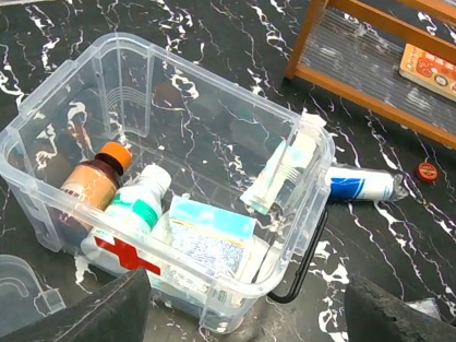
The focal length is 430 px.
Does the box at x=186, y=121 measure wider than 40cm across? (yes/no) No.
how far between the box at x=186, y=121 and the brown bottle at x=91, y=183 The estimated distance from the brown bottle at x=91, y=183 to the box at x=186, y=121 is 10.5cm.
